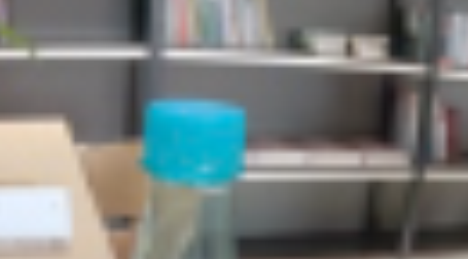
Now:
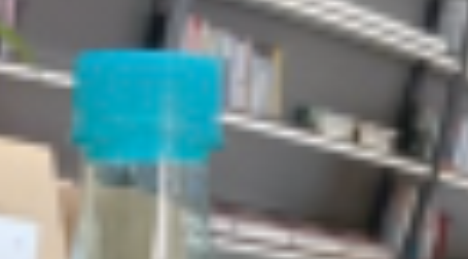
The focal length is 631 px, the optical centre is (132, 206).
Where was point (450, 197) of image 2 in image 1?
[452, 91]
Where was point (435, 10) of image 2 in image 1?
out of view
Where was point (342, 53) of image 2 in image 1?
out of view
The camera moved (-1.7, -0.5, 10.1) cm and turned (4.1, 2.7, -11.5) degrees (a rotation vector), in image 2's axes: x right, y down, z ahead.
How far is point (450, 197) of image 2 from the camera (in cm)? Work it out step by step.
In image 1: (452, 91)
Lens distortion: too large to triangulate
Depth by eye ≈ 257.6 cm
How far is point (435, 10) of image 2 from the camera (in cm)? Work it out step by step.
In image 1: out of view, so can't triangulate
Depth by eye ≈ 224.4 cm
